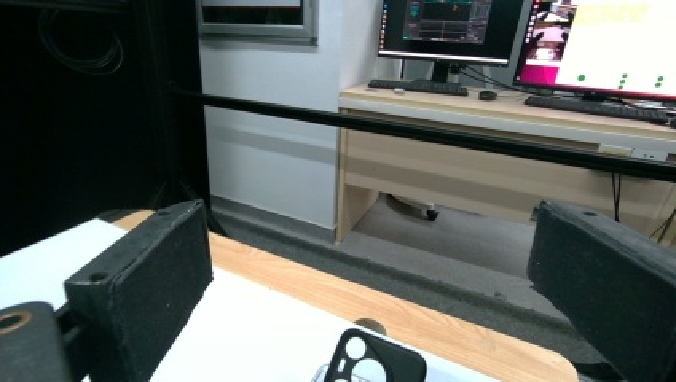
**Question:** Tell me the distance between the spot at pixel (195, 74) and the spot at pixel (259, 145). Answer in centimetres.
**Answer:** 44.3 centimetres

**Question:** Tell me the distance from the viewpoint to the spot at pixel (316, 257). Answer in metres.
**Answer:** 1.655 metres

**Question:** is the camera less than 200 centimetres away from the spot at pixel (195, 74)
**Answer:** Yep

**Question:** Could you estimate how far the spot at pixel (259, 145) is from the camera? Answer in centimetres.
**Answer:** 173.1 centimetres

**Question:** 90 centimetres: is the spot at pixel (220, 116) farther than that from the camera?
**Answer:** Yep

